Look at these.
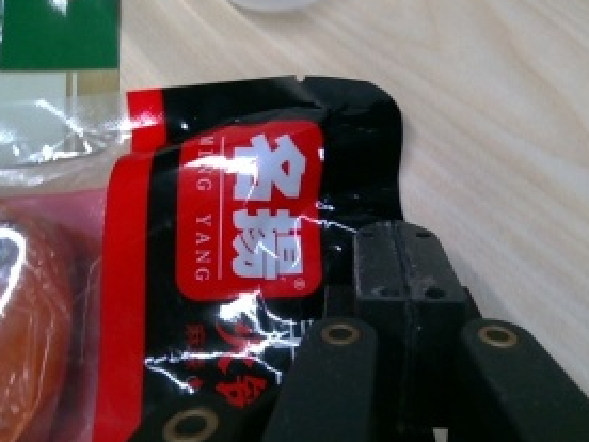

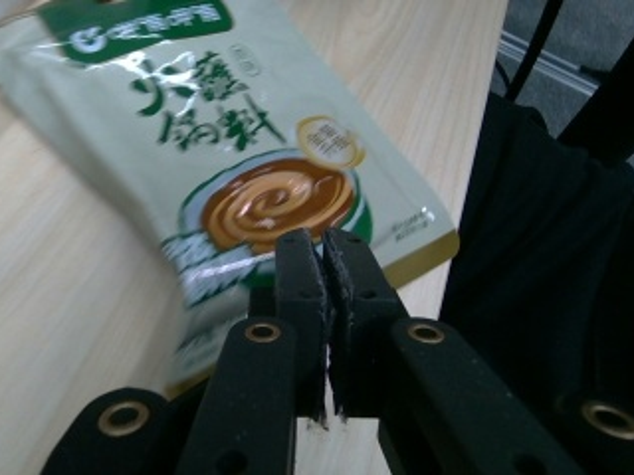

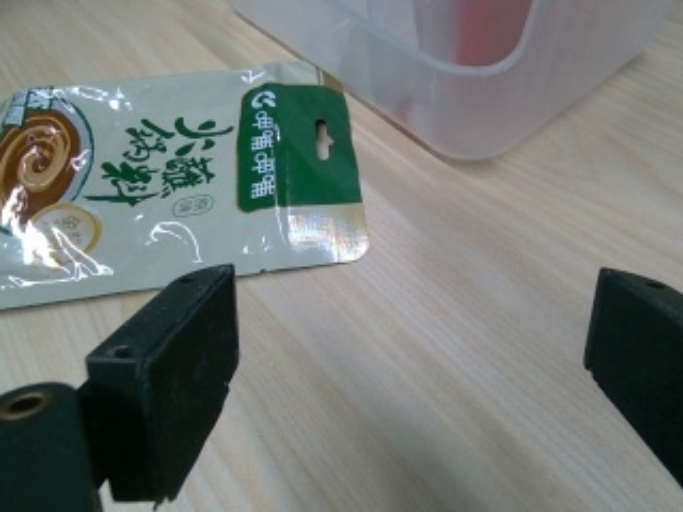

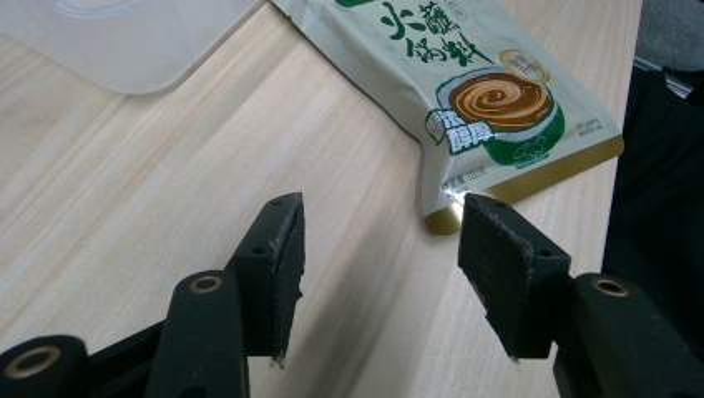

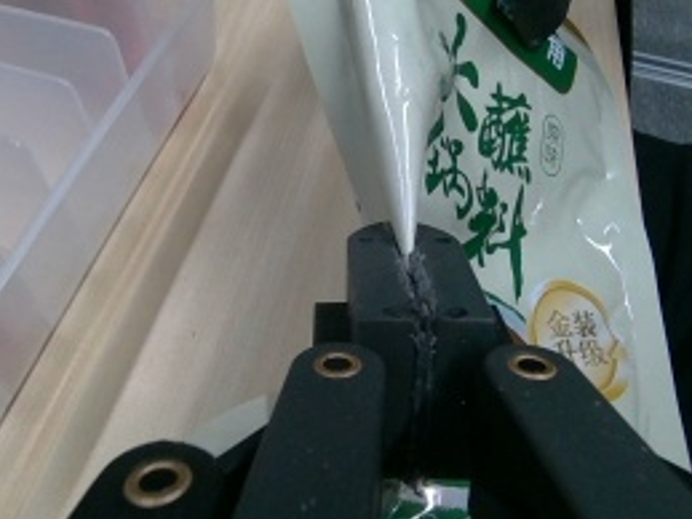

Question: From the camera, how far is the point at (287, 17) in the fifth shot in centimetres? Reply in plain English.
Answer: The estimated depth of the point at (287, 17) in the fifth shot from the camera is 29.5 centimeters.

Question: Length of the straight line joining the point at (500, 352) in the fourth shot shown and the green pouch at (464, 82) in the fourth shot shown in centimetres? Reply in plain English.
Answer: Measured point to point, the point at (500, 352) in the fourth shot shown and the green pouch at (464, 82) in the fourth shot shown are 11.8 centimeters apart.

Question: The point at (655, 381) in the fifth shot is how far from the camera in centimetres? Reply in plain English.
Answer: The distance between the lens and the point at (655, 381) in the fifth shot is 19.9 centimeters.

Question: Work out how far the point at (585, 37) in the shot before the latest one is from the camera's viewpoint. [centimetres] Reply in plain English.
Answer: The point at (585, 37) in the shot before the latest one has a depth from the camera of 21.9 centimeters.

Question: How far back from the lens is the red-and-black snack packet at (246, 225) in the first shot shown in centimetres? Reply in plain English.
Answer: The camera is separated from the red-and-black snack packet at (246, 225) in the first shot shown by 11.1 centimeters.

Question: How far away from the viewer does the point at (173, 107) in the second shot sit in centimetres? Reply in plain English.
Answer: The distance from the camera to the point at (173, 107) in the second shot is 15.9 centimeters.

